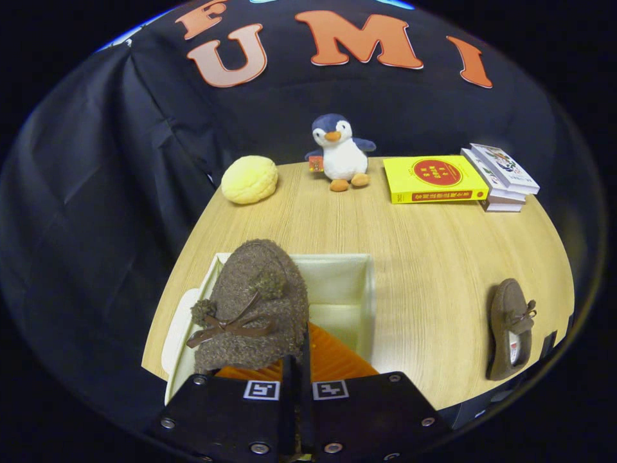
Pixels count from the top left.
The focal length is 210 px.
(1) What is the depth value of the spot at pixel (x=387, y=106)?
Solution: The spot at pixel (x=387, y=106) sits about 53.0 centimeters away.
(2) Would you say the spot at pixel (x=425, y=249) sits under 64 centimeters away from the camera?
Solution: Yes.
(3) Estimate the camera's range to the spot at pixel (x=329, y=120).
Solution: I'd estimate 43.7 centimeters.
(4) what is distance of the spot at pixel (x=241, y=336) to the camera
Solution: Looks like 9.5 centimeters.
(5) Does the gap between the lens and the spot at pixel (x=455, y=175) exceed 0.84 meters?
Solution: No.
